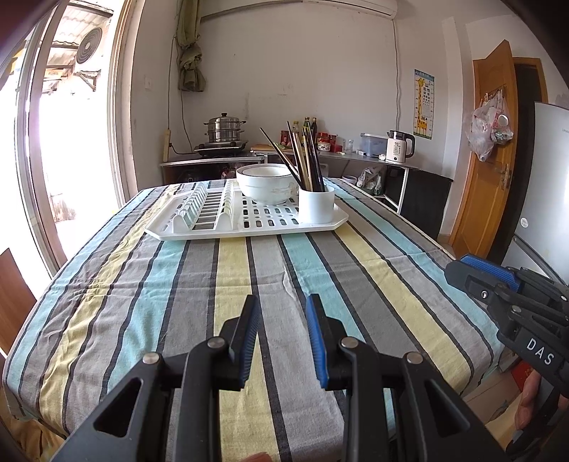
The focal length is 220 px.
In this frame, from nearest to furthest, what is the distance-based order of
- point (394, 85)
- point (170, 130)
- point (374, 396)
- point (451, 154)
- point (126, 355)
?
point (374, 396) < point (126, 355) < point (170, 130) < point (394, 85) < point (451, 154)

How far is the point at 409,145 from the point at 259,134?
3.827 ft

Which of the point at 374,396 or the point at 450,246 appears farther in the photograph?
the point at 450,246

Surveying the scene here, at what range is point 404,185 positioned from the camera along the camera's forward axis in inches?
52.97

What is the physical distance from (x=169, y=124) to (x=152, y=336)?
1.584 m

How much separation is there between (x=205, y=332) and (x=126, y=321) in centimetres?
9.8

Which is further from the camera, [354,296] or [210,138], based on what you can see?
[210,138]

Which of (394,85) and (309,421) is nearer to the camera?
(309,421)

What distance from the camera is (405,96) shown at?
54.09 inches

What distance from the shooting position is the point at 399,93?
4.483 feet

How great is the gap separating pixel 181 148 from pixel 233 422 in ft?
6.020

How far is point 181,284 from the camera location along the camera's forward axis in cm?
25.4

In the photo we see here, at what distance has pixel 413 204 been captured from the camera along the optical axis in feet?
5.505

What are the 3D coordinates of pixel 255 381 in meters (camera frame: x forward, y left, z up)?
(0.154, 0.021, -0.112)

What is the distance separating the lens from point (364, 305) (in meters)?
0.235

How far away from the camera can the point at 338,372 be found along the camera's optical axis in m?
0.066

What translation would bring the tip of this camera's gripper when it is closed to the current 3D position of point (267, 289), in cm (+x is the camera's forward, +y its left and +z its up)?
(12.5, 1.6, -1.9)

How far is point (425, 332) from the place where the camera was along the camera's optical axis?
0.191m

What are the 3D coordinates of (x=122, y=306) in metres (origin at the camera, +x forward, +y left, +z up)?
(0.206, 0.193, -0.075)

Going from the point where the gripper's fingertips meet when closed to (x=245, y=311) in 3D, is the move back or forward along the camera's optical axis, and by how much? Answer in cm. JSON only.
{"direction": "back", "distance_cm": 2.9}

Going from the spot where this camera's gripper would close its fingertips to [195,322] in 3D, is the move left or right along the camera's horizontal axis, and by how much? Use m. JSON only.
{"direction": "left", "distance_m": 0.089}

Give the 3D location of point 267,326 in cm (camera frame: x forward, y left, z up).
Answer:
(20.7, 1.3, -8.2)

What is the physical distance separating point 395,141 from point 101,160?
1904mm

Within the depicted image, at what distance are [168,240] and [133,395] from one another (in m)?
0.318

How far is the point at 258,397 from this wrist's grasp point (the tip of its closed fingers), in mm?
87

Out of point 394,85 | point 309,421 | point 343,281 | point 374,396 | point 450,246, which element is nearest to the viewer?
point 374,396

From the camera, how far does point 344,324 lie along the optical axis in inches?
8.28
